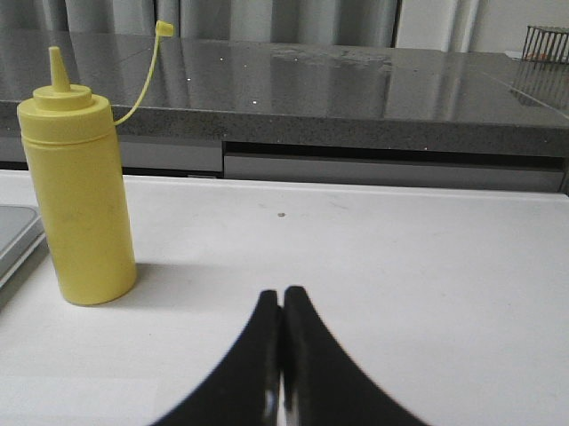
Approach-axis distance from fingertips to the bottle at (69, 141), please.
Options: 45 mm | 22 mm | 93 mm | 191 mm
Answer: 191 mm
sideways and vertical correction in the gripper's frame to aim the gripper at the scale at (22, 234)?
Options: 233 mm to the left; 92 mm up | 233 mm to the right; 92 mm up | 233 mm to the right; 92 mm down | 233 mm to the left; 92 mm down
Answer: 233 mm to the left; 92 mm down
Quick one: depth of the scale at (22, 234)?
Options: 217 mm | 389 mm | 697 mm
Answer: 389 mm
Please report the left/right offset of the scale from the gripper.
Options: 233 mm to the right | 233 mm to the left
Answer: 233 mm to the left
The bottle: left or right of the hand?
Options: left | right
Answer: left
